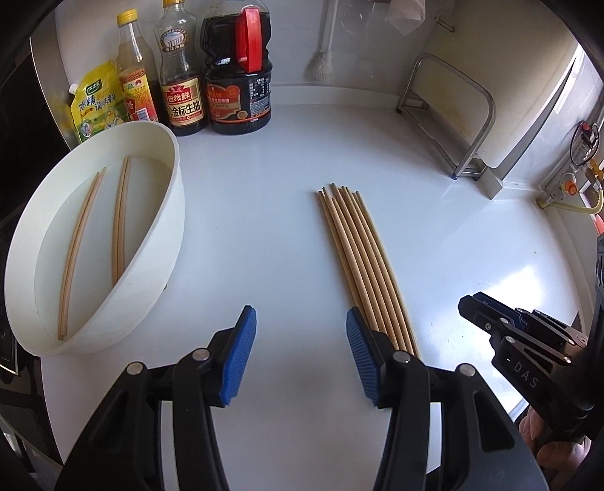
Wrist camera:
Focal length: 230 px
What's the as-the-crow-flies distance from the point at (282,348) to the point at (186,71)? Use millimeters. 364
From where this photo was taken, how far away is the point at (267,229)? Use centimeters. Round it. 24
